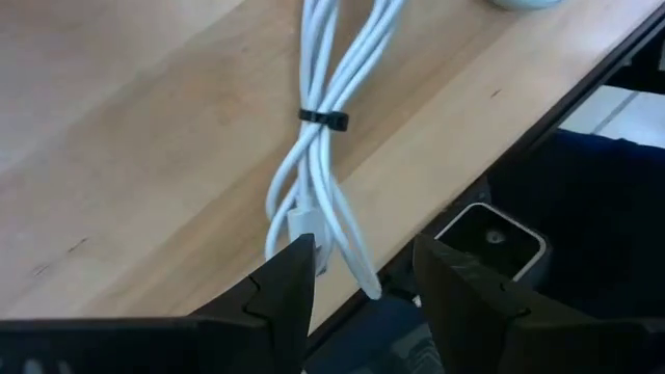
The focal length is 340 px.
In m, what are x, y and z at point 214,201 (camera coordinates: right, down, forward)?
(-0.046, 0.004, 0.127)

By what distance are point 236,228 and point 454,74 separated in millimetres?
123

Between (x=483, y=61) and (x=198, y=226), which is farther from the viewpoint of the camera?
(x=483, y=61)

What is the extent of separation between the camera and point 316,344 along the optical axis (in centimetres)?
17.6

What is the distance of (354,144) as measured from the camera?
0.150 meters

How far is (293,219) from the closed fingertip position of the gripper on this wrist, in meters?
0.032

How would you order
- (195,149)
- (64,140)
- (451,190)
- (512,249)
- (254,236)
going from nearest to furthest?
(64,140) → (195,149) → (254,236) → (512,249) → (451,190)

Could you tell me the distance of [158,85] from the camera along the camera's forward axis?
10.1cm

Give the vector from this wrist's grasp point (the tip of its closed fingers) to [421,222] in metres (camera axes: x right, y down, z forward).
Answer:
(0.039, 0.000, 0.084)

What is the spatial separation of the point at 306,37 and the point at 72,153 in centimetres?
8.0

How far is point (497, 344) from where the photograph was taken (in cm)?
6.1

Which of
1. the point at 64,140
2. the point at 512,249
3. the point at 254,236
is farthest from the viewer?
the point at 512,249

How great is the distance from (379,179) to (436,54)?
63 millimetres

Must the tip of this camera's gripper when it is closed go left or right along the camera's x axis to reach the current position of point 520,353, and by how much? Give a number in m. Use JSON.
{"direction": "right", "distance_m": 0.020}

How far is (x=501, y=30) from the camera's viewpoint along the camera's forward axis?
0.536ft

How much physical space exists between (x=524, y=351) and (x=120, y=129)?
0.115 m

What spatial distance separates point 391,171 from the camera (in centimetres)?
17.0

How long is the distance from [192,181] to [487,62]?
0.150 m

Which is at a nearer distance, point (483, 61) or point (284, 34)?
point (284, 34)

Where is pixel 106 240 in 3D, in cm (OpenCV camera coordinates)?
(-7.7, 1.7, 11.2)

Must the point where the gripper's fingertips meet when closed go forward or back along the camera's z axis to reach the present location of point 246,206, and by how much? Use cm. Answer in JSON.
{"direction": "forward", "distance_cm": 2.6}

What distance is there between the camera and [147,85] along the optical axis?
0.099 m

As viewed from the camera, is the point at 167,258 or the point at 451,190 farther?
the point at 451,190

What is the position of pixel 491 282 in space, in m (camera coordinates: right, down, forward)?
(0.034, 0.020, 0.072)

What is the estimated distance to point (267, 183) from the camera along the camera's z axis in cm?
13.5

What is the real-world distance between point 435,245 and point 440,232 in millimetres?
86

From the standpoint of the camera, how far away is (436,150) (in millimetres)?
181
